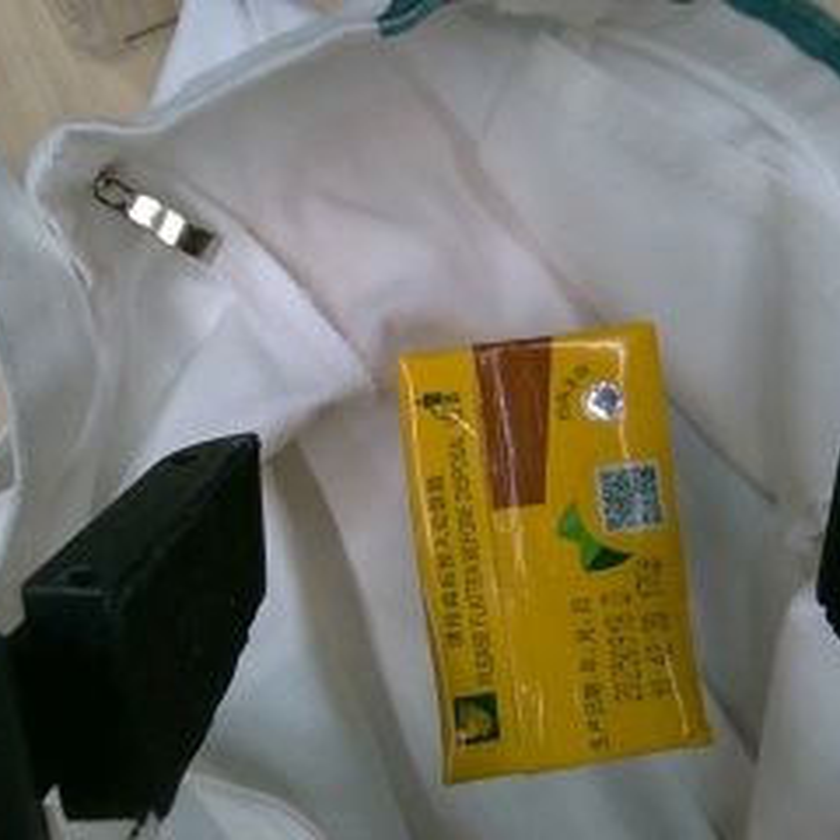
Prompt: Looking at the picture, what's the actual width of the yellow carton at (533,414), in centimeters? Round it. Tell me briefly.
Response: The breadth of the yellow carton at (533,414) is about 4 cm.

